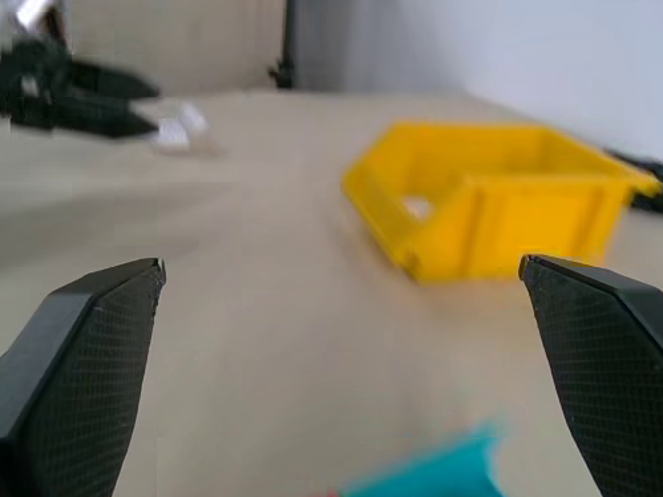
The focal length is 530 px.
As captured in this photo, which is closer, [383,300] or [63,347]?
[63,347]

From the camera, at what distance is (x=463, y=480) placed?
199 millimetres

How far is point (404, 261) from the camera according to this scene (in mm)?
343

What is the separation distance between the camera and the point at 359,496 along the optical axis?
0.552 feet

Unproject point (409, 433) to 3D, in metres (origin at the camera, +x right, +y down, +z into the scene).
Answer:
(0.035, 0.084, 0.238)

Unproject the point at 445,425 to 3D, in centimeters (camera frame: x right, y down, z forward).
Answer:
(5.3, 8.2, 24.4)

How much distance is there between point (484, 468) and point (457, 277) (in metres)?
0.172

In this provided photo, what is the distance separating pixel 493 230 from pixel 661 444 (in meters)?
0.283

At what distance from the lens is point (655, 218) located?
1.637ft

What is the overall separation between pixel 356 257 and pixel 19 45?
266 mm

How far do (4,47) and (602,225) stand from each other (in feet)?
1.360

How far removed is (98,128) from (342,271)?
0.637 ft

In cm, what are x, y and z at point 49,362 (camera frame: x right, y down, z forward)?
(-3.4, 1.4, 6.2)

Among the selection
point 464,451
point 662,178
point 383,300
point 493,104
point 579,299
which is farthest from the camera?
point 493,104

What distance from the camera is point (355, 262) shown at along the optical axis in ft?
1.232

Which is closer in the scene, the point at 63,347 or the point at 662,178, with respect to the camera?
the point at 63,347

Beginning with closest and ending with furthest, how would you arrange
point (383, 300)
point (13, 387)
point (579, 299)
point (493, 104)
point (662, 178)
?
point (13, 387) → point (579, 299) → point (383, 300) → point (662, 178) → point (493, 104)

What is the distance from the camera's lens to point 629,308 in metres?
0.072

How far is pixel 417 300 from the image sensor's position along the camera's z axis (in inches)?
13.36

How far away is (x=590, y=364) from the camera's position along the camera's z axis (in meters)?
0.080

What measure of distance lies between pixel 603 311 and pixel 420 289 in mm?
276

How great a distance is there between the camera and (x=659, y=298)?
0.075 metres

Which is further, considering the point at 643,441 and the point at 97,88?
the point at 97,88
